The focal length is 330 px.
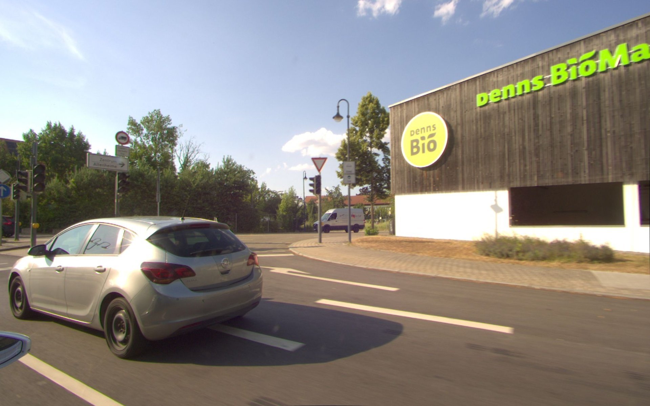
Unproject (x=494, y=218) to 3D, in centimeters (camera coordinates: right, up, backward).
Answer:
(831, -44, -1637)

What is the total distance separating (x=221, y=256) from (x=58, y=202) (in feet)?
115

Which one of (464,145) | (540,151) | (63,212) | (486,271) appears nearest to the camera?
(486,271)

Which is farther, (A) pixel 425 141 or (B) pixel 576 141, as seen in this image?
(A) pixel 425 141

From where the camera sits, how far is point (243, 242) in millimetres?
4102

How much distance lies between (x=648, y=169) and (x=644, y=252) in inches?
115

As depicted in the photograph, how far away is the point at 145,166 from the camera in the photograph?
32142 millimetres

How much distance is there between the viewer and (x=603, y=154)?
1302 centimetres

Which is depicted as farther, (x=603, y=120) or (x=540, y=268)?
(x=603, y=120)

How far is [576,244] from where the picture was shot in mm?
11553

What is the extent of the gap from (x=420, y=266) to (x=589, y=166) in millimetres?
9468

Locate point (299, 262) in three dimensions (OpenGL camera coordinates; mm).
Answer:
(-827, -1645, -10758)

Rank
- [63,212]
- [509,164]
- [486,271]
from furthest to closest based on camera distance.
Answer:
1. [63,212]
2. [509,164]
3. [486,271]

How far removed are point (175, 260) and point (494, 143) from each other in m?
16.6

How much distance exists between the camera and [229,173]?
35628 mm

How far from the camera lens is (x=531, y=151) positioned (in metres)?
15.0

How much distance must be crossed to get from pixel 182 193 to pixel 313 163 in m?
19.8

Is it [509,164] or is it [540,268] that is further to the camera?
[509,164]

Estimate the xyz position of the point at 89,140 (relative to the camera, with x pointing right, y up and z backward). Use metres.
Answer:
(-36.77, 10.33, -51.77)

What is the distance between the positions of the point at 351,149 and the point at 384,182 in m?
3.77

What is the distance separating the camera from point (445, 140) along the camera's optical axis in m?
18.0

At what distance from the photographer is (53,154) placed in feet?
138

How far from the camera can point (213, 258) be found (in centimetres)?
350
